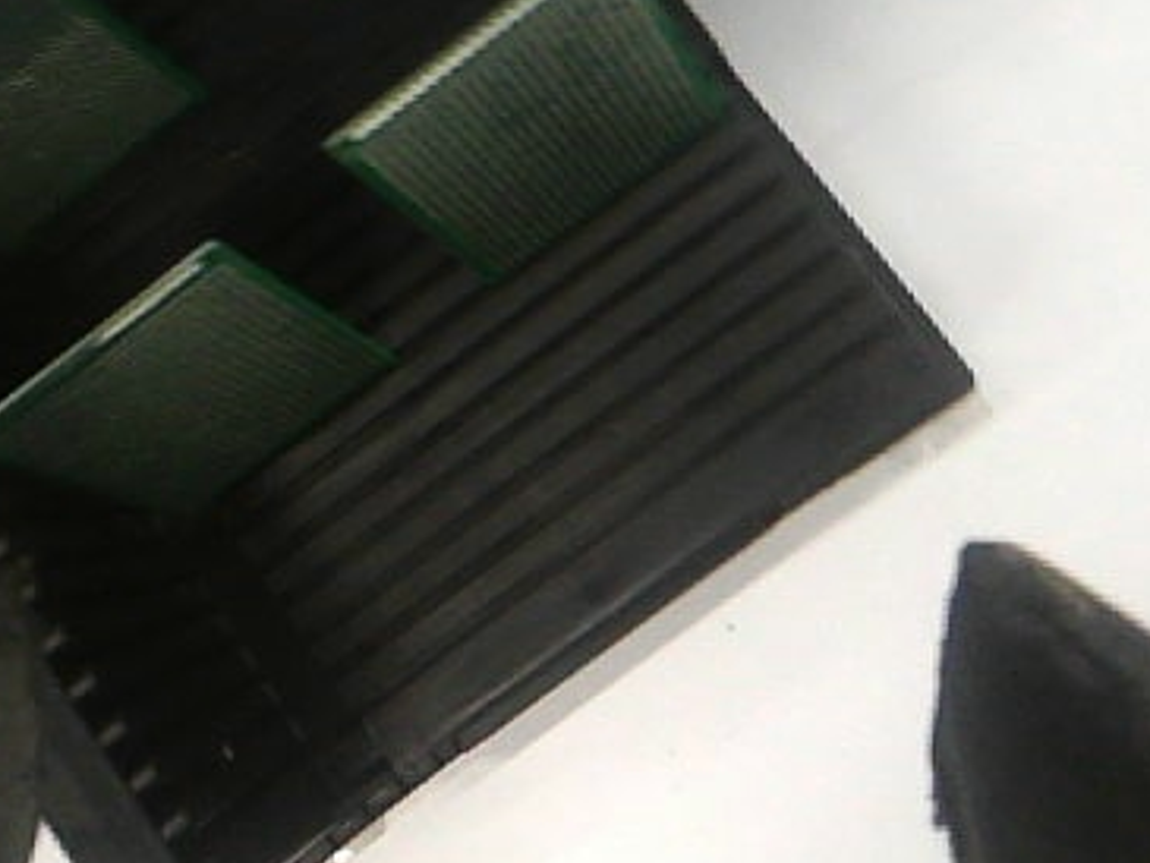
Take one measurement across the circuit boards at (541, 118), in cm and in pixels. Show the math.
True size ≈ 6.0 cm
Opposite edges: (414, 217), (669, 21)
Size in pixels = √((669 - 414)² + (217 - 21)²) = 322 px
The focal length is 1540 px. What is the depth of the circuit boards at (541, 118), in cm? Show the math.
Distance = focal length × true size / size in pixels = 1540 × 6.0 / 322 = 28.7 cm
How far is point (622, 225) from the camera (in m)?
0.32
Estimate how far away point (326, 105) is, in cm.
33.9
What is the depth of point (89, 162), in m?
0.34
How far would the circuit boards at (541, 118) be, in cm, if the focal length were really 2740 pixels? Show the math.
Distance = focal length × true size / size in pixels = 2740 × 6.0 / 322 = 51.1 cm
